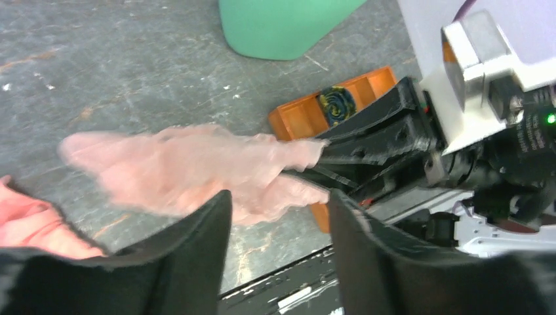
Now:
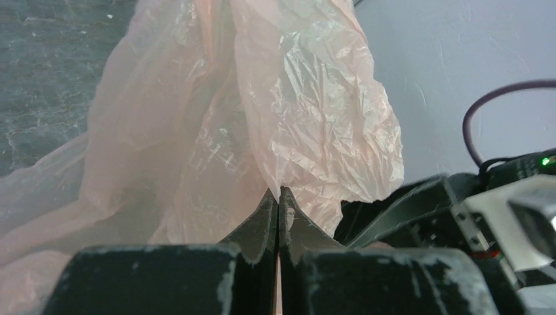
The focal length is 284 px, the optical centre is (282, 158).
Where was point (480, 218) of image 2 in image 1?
moved
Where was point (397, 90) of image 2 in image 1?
hidden
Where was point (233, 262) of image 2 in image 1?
on the gripper
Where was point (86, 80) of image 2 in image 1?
[170, 48]
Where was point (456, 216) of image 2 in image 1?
moved
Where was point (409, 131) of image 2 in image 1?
hidden
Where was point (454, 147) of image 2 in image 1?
hidden
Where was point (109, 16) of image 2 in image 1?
out of view
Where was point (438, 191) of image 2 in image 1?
moved
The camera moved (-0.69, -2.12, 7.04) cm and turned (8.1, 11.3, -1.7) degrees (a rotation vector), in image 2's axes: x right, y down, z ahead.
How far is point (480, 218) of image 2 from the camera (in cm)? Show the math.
Same point in image 1: it moved, so can't triangulate
Depth ≈ 20.4 cm
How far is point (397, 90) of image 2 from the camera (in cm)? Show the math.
Same point in image 1: hidden, so can't triangulate
Depth ≈ 79.8 cm
